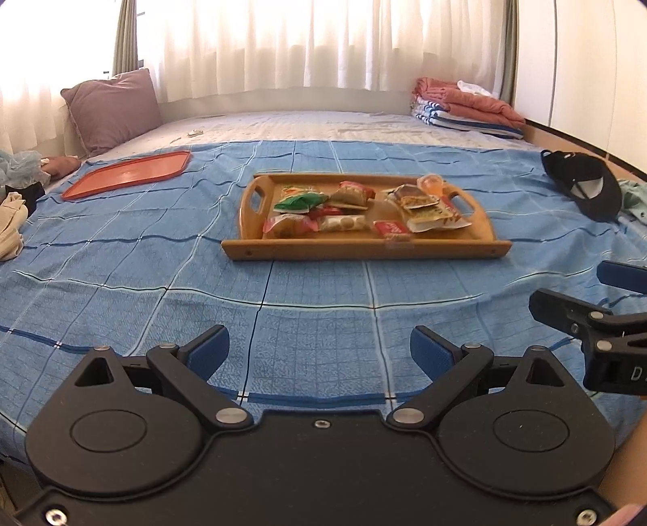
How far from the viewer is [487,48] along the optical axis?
1.349 metres

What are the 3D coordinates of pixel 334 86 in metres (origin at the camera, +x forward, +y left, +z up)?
(1.511, -0.066, 0.945)

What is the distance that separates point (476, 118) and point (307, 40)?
0.992 meters

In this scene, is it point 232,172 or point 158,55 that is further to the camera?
point 158,55

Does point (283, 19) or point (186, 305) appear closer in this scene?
point (186, 305)

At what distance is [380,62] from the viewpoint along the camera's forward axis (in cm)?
142.0

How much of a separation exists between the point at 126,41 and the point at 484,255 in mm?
1946

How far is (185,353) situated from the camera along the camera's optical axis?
3.91 inches

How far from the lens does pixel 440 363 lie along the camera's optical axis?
10.8 cm

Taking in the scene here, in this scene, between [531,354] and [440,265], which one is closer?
[531,354]

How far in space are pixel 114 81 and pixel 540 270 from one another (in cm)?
172.5

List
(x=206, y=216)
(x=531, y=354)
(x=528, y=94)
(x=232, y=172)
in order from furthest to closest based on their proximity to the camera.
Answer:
(x=528, y=94) → (x=232, y=172) → (x=206, y=216) → (x=531, y=354)

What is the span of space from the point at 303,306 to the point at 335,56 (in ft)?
5.285

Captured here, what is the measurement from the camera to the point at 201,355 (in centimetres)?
10.8

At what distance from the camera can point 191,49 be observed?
1.318m

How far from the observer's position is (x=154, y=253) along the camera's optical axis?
35.1 cm

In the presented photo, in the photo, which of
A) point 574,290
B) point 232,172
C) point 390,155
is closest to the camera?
point 574,290

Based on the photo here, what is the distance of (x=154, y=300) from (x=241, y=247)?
0.116 metres

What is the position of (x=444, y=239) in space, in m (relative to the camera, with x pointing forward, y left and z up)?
(0.390, -0.166, 0.022)

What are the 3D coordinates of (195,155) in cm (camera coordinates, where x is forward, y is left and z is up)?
(75.8, 35.4, 27.9)

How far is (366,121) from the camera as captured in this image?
1276 mm

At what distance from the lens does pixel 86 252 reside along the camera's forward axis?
35.3cm

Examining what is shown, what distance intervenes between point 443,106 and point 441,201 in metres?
1.102
